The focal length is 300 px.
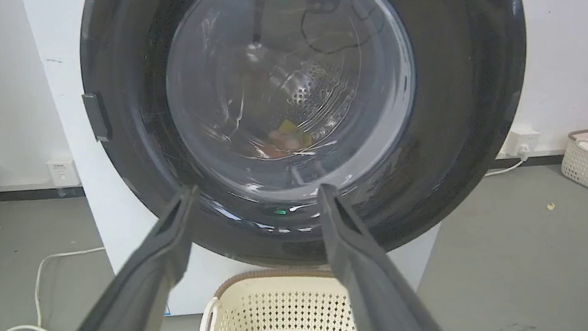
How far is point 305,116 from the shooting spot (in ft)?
1.551

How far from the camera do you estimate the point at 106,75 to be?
13.59 inches

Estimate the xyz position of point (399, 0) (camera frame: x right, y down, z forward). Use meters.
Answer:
(0.123, -0.193, 0.367)

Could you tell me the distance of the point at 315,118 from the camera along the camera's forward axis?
47.5 centimetres

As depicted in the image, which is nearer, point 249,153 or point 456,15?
point 456,15

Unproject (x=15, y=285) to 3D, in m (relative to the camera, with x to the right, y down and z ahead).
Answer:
(-0.716, 0.309, 0.670)

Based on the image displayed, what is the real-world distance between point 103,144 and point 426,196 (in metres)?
0.436

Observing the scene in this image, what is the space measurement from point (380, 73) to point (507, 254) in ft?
2.330

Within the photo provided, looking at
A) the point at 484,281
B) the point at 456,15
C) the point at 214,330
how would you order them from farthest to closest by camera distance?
1. the point at 484,281
2. the point at 214,330
3. the point at 456,15

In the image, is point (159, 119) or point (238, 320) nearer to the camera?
point (159, 119)

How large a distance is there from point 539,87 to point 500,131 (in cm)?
101.6

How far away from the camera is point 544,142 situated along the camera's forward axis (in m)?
1.239

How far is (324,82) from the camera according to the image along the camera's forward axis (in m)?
0.451

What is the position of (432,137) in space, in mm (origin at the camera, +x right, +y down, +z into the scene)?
(179, -36, 409)

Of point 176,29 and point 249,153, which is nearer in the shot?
point 176,29

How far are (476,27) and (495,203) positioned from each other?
0.880 m

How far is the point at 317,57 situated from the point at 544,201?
105.4 centimetres

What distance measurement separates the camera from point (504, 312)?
0.675m

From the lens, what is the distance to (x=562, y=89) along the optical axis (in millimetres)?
1143

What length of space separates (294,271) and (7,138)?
107.0 cm

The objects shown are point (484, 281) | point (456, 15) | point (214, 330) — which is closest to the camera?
point (456, 15)

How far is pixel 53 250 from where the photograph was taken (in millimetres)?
783

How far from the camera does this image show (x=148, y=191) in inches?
16.46
